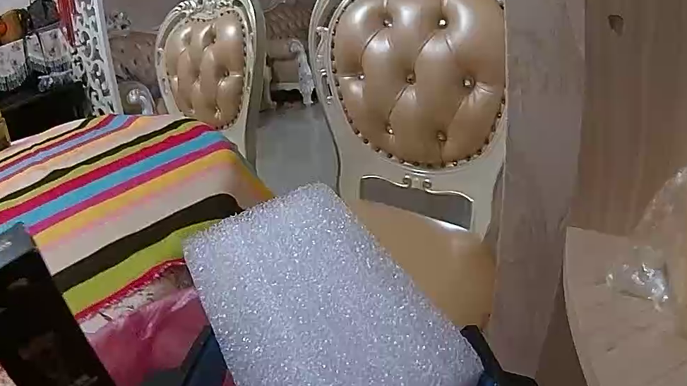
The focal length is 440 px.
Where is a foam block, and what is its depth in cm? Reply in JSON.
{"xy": [340, 358], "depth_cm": 9.8}
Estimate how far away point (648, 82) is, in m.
0.193
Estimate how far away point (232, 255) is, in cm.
12.7
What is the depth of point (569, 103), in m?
0.238
